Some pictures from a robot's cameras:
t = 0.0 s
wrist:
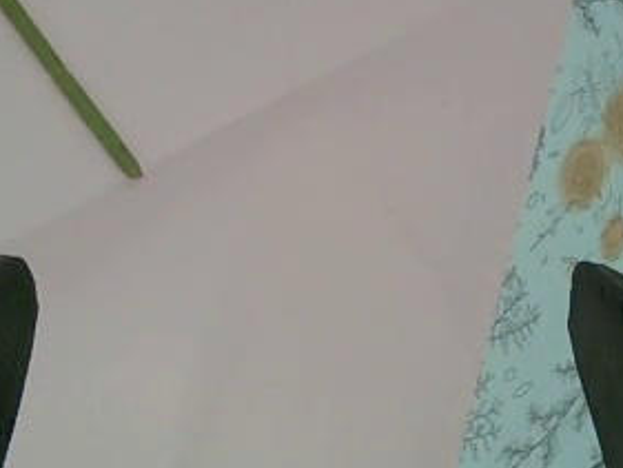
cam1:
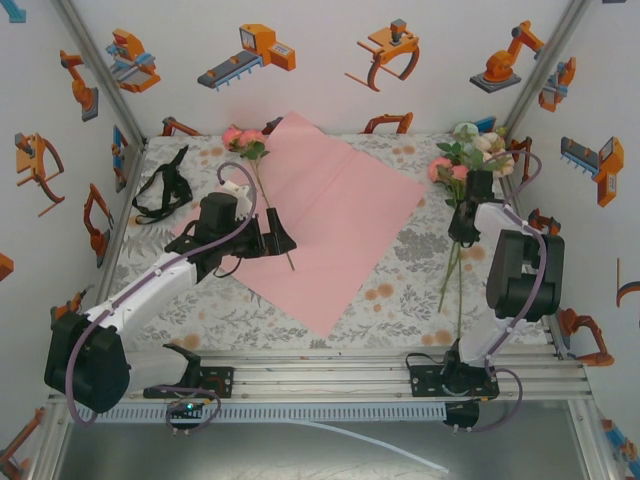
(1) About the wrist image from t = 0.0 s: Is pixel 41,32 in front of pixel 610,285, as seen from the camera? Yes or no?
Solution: no
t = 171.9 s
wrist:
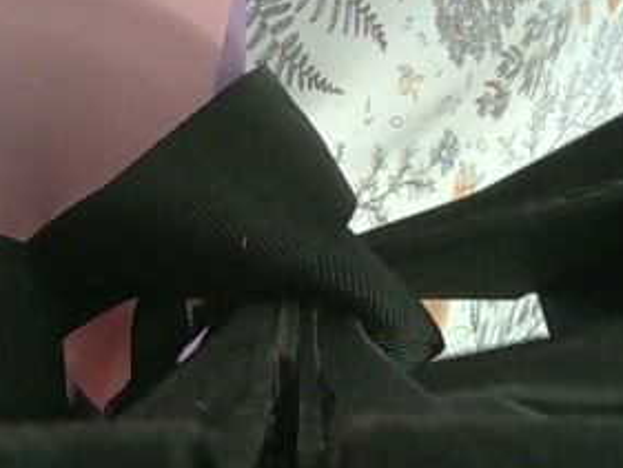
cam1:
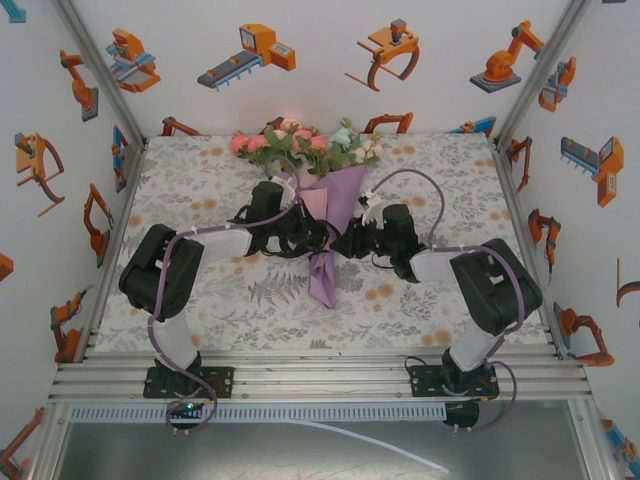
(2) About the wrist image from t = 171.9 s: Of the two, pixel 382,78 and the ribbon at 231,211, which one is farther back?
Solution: Farther: pixel 382,78
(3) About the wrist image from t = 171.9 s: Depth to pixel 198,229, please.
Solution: It's 11.1cm away.
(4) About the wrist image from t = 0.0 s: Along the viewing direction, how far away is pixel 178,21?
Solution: Pixel 178,21 sits about 26.7cm away.
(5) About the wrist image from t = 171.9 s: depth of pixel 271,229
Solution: Close to 11.5cm.
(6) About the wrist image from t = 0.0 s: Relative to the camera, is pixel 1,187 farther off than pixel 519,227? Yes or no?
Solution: no
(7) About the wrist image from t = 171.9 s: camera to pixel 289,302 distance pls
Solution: Pixel 289,302 sits about 12.6cm away.
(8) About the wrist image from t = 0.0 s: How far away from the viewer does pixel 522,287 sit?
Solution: 37.3cm.
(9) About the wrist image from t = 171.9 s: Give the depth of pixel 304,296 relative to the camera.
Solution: Estimated at 12.5cm.
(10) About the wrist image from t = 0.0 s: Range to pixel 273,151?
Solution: 29.4cm from the camera.
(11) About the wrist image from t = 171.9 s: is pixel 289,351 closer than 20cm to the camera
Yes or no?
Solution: yes
